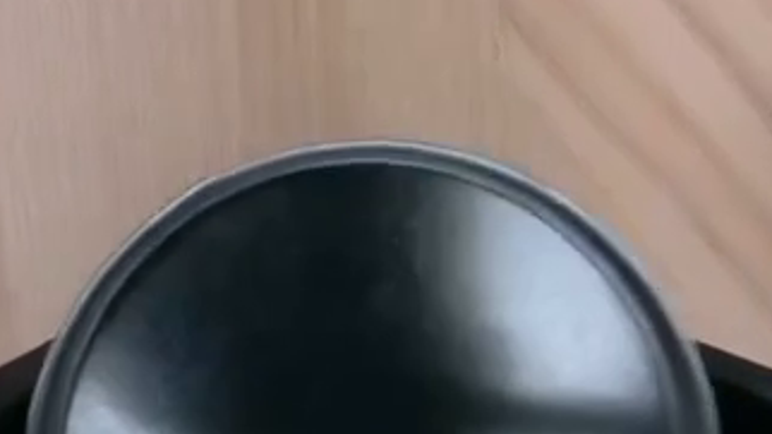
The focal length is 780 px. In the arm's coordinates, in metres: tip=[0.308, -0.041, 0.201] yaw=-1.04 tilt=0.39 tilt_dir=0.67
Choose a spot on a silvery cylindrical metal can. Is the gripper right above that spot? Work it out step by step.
Silvery cylindrical metal can: pixel (370, 401)
Going straight down, the gripper lands at: (382, 361)
Error right in the picture ≈ -0.003 m
Error up in the picture ≈ 0.002 m
Picture right, in the arm's axes = (cos(yaw), sin(yaw)) = (cos(-1.04), sin(-1.04)) = (0.506, -0.862)
Picture up, in the arm's axes = (-sin(yaw), cos(yaw)) = (0.862, 0.506)
Move = error right · picture right + error up · picture up = -0.003 · (0.506, -0.862) + 0.002 · (0.862, 0.506) = (0.000, 0.004) m
Goal = tip + move = (0.308, -0.041) + (0.000, 0.004) = (0.308, -0.037) m
Length of the move = √(0.000² + 0.004²) = 0.004 m
Lined up (within 0.02 m)? 0.004 < 0.02, so yes
